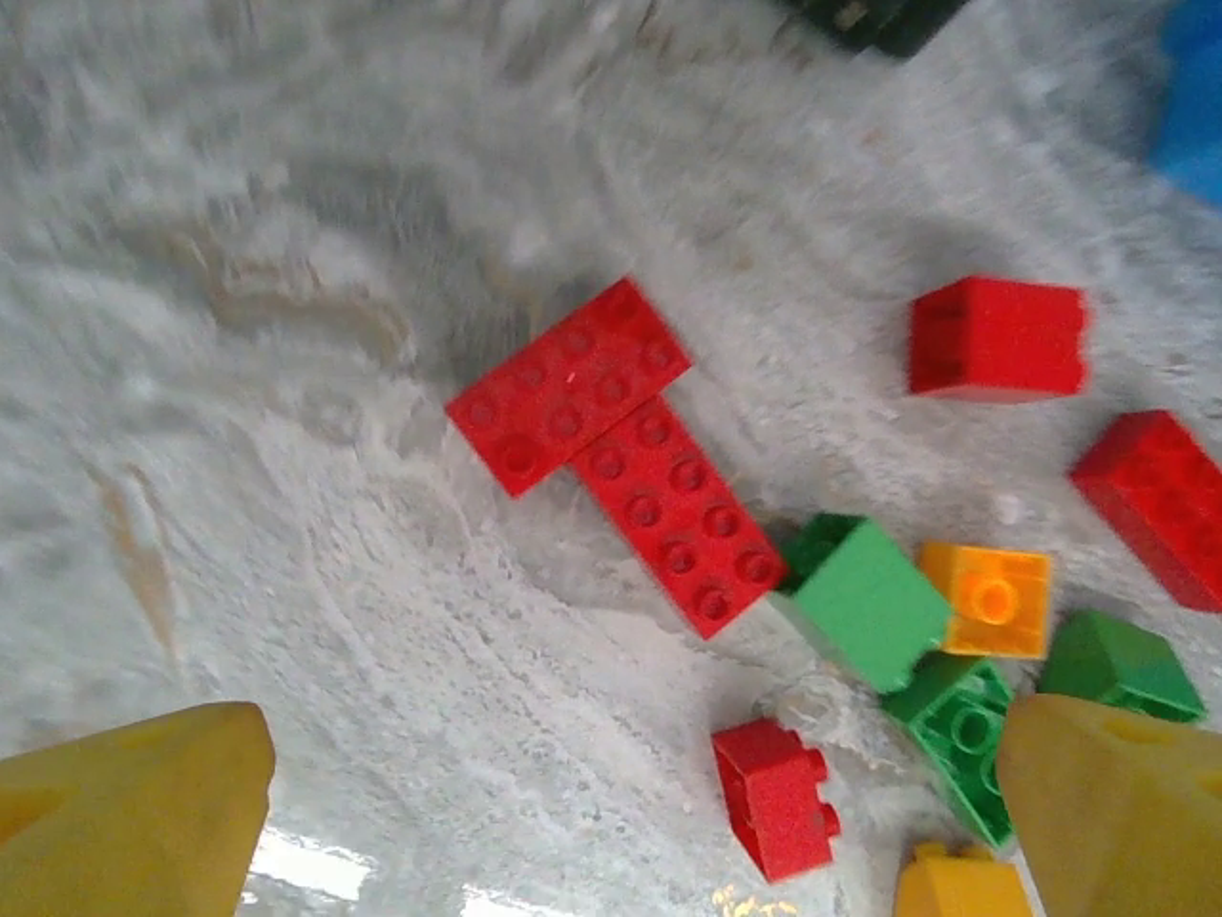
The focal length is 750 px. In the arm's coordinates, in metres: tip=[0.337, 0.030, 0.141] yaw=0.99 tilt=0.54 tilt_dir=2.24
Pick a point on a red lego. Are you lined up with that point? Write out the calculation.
Red lego: pixel (770, 774)
Going straight down, the gripper lands at: (549, 605)
Gap right in the picture: about 0.057 m
Gap up in the picture: about -0.043 m
Picture right, in the arm's axes = (cos(yaw), sin(yaw)) = (cos(0.99), sin(0.99)) = (0.549, 0.836)
Picture up, in the arm's axes = (-sin(yaw), cos(yaw)) = (-0.836, 0.549)
Move = gap right * picture right + gap up * picture up = 0.057 * (0.549, 0.836) + (-0.043) * (-0.836, 0.549) = (0.067, 0.024) m
Goal = tip + move = (0.337, 0.030) + (0.067, 0.024) = (0.404, 0.054) m
Distance to move = sqrt(0.067^2 + 0.024^2) = 0.071 m
Lined up (within 0.02 m)? 0.071 >= 0.02, so no
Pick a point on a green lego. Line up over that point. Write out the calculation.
Green lego: pixel (1104, 660)
Going straight down, the gripper lands at: (549, 605)
Gap right in the picture: about 0.167 m
Gap up in the picture: about -0.019 m
Picture right, in the arm's axes = (cos(yaw), sin(yaw)) = (cos(0.99), sin(0.99)) = (0.549, 0.836)
Picture up, in the arm's axes = (-sin(yaw), cos(yaw)) = (-0.836, 0.549)
Move = gap right * picture right + gap up * picture up = 0.167 * (0.549, 0.836) + (-0.019) * (-0.836, 0.549) = (0.108, 0.129) m
Goal = tip + move = (0.337, 0.030) + (0.108, 0.129) = (0.445, 0.159) m
Distance to move = sqrt(0.108^2 + 0.129^2) = 0.168 m
Already lined up (within 0.02 m)? 0.168 >= 0.02, so no
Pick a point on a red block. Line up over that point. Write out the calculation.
Red block: pixel (1003, 342)
Going straight down, the gripper lands at: (549, 605)
Gap right in the picture: about 0.128 m
Gap up in the picture: about 0.075 m
Picture right, in the arm's axes = (cos(yaw), sin(yaw)) = (cos(0.99), sin(0.99)) = (0.549, 0.836)
Picture up, in the arm's axes = (-sin(yaw), cos(yaw)) = (-0.836, 0.549)
Move = gap right * picture right + gap up * picture up = 0.128 * (0.549, 0.836) + 0.075 * (-0.836, 0.549) = (0.008, 0.148) m
Goal = tip + move = (0.337, 0.030) + (0.008, 0.148) = (0.345, 0.178) m
Distance to move = sqrt(0.008^2 + 0.148^2) = 0.148 m
Already lined up (within 0.02 m)? 0.148 >= 0.02, so no
